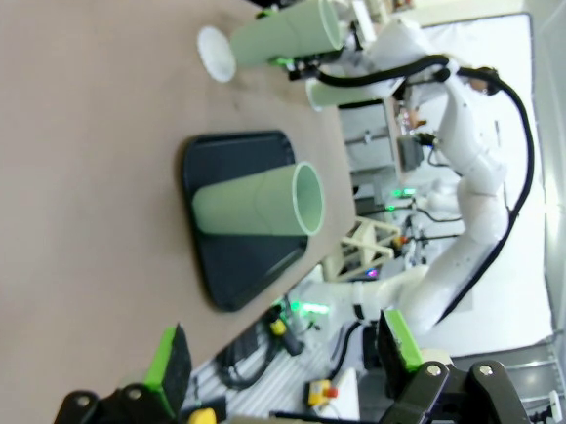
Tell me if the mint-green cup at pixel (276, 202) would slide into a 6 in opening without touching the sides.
yes
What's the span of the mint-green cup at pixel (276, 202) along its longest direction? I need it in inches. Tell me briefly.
I make the mint-green cup at pixel (276, 202) about 6.7 in.
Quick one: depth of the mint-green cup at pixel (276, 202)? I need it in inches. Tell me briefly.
I'd say 15.4 in.
